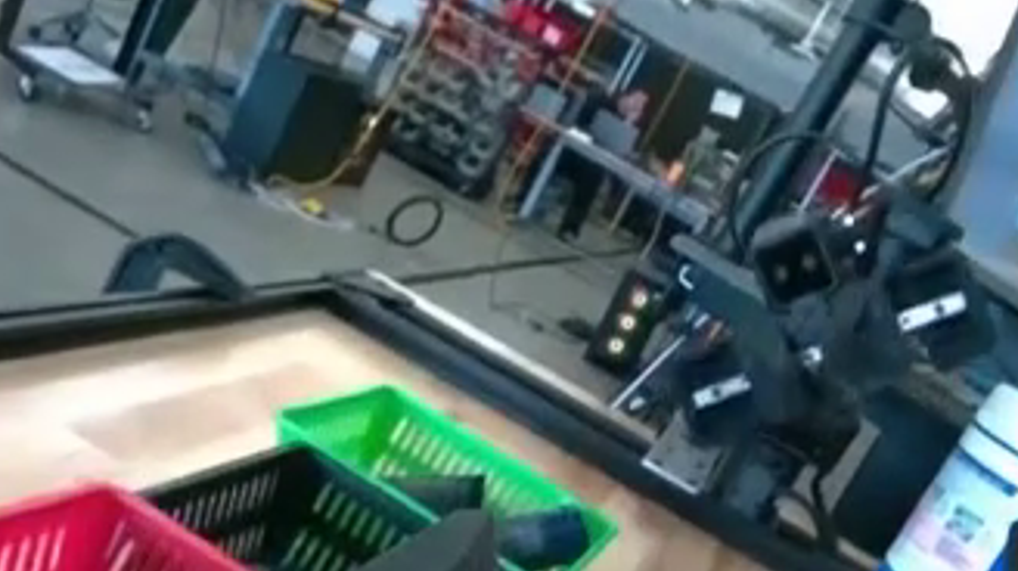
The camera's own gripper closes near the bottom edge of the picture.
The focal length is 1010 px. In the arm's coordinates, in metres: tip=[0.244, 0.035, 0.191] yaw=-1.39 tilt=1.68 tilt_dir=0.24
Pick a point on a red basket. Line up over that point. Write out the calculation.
Red basket: at (72, 557)
Going straight down, the gripper lands: below the image
Gap right in the image ≈ -0.136 m
Gap up in the image ≈ 0.199 m
Image right, in the arm's axes = (cos(yaw), sin(yaw)) = (cos(-1.39), sin(-1.39)) = (0.180, -0.984)
Image up, in the arm's axes = (-sin(yaw), cos(yaw)) = (0.984, 0.180)
Move = gap right × image right + gap up × image up = -0.136 × (0.180, -0.984) + 0.199 × (0.984, 0.180) = (0.171, 0.170) m
Goal = tip + move = (0.244, 0.035) + (0.171, 0.170) = (0.415, 0.205) m
Length of the move = √(0.171² + 0.170²) = 0.241 m
Lined up before moving (within 0.02 m)? 0.241 ≥ 0.02, so no
